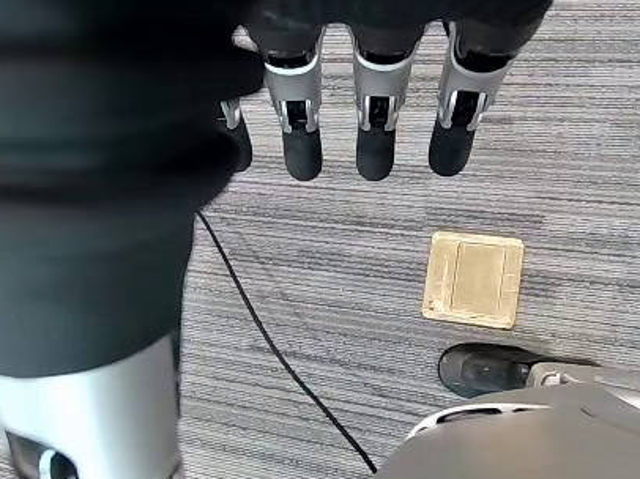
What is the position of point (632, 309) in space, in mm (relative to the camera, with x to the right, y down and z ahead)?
(360, 80, 555)

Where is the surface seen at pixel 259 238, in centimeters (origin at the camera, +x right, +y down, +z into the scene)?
(-8.4, -0.1, 69.4)

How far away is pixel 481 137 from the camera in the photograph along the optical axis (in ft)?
2.060

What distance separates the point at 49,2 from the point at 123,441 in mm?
57

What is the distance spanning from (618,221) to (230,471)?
23.04 inches

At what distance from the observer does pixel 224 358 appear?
0.682 metres

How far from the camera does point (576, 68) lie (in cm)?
61.0

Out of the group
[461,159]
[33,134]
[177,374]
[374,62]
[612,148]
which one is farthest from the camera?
[612,148]

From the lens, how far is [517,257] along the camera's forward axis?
1.939 ft

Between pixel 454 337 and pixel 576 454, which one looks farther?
pixel 454 337

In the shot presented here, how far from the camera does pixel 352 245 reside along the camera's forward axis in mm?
654

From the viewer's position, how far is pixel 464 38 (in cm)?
12.5

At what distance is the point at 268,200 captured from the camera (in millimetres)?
698

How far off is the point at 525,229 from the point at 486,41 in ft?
1.713

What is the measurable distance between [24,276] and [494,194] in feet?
2.011

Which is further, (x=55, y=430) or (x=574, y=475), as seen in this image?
(x=574, y=475)

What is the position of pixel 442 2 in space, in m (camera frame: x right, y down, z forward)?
(0.020, -0.037, 0.082)

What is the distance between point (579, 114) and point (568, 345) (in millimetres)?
277

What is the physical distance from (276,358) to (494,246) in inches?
12.44

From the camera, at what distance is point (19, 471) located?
0.239 feet

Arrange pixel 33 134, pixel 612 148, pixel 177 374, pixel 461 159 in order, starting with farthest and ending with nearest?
1. pixel 612 148
2. pixel 461 159
3. pixel 177 374
4. pixel 33 134

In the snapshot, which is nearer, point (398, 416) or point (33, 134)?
point (33, 134)

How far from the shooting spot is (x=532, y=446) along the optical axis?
0.351 feet
